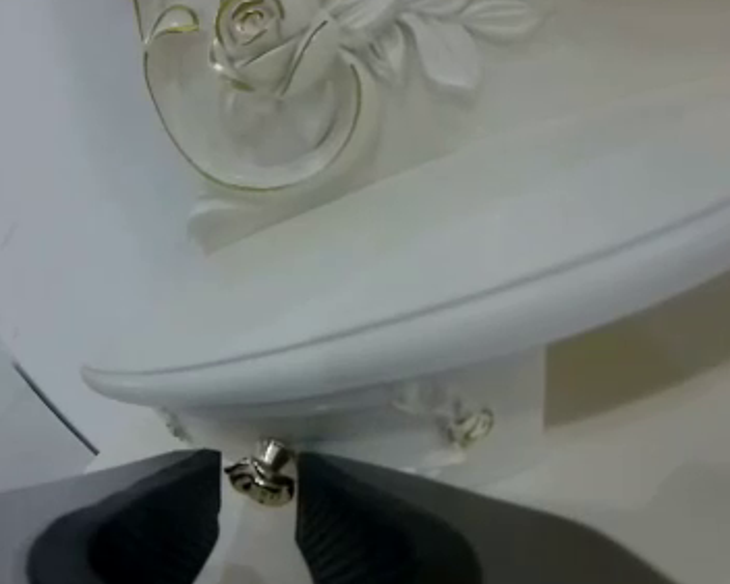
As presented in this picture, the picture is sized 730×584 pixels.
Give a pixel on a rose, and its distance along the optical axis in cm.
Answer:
(254,21), 11.2 cm

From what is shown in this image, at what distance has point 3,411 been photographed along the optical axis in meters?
0.391

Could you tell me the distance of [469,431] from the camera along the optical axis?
113mm

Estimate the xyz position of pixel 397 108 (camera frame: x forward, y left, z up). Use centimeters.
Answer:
(15.1, -2.0, 9.1)

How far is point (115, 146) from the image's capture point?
7.69 inches

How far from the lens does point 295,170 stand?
0.167m

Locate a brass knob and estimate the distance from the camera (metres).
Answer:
(258, 475), 0.094 metres

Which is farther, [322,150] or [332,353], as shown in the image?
[322,150]

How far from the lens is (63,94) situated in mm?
168

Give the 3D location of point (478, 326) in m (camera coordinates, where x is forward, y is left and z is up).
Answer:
(0.055, -0.019, -0.006)

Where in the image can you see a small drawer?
[419,413]

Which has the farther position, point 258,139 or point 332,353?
point 258,139

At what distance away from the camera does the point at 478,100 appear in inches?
5.75

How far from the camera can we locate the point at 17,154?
19.4cm

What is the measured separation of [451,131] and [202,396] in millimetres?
162

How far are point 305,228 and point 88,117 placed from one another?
9.21 inches

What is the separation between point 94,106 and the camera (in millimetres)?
176

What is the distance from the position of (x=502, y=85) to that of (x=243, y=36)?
0.124 m

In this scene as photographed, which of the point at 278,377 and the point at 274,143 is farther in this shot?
the point at 274,143

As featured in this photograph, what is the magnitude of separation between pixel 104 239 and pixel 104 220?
2.3 centimetres
